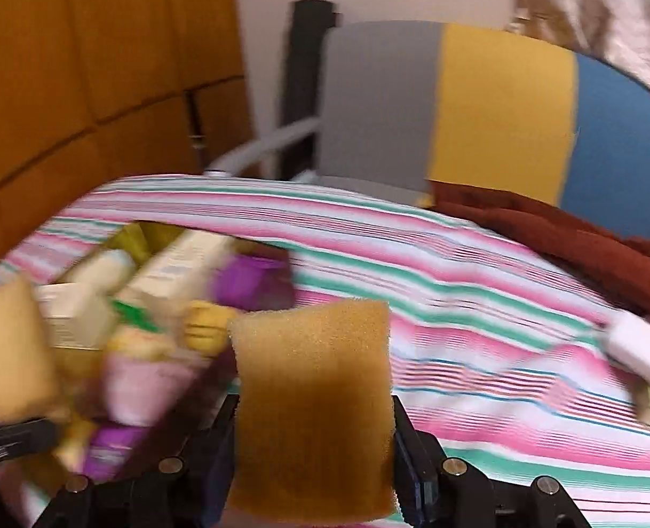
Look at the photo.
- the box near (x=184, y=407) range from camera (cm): 17.3
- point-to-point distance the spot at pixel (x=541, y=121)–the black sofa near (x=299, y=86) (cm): not in the image
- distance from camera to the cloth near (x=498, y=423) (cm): 18.5
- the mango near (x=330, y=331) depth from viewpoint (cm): no mango in view
